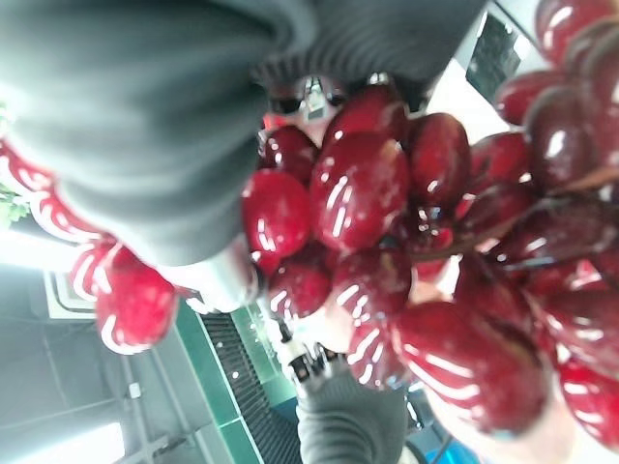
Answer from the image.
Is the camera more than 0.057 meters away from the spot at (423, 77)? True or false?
true
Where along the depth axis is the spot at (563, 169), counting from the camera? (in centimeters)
About 7.0 centimeters.
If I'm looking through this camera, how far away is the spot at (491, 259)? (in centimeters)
I'd estimate 8.5 centimeters.
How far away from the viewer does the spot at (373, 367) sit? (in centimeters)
I'd estimate 9.1 centimeters.
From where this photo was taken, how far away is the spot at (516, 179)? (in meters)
Estimated at 0.085 meters.
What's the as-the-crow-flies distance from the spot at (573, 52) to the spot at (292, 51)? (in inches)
I'd say 2.5 inches.
